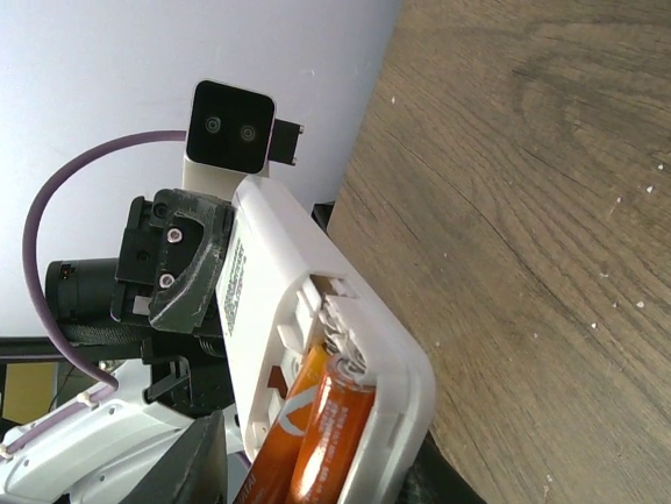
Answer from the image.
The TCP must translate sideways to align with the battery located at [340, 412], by 0.002 m to the right.
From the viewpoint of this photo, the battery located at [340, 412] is 0.067 m away.
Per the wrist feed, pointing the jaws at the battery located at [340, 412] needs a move up.
